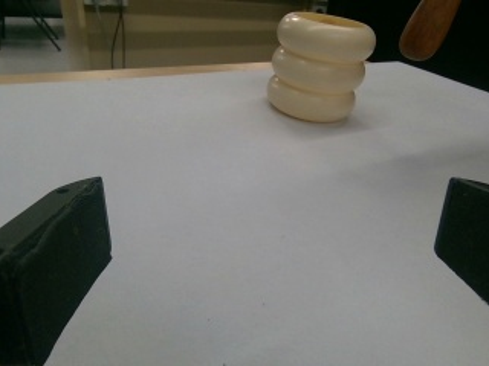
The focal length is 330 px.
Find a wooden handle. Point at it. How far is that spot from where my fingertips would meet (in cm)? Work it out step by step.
Where the fingertips would meet: at (266, 189), depth ≈ 11.2 cm
Wooden handle: at (433, 16), depth ≈ 24.5 cm
Forward = object depth − fingertip depth = 24.5 − 11.2 = 13.3 cm
Right of the fingertips ≈ 13.7 cm
Down from the fingertips ≈ -12.7 cm
Straight-line distance = √(forward² + right² + down²) = √(13.3² + 13.7² + (-12.7)²) = 22.9 cm
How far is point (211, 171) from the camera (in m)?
0.267
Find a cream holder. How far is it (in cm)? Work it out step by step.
Pixel: (327, 41)
Opposite edges: (272, 59), (362, 76)
Apparent size = √((362 − 272)² + (76 − 59)²) = 92 px
Physical size ≈ 9.7 cm
Depth = focal length × physical size ÷ apparent size = 330 × 9.7 ÷ 92 = 34.8 cm
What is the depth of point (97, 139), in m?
0.285
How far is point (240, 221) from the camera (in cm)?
22.1
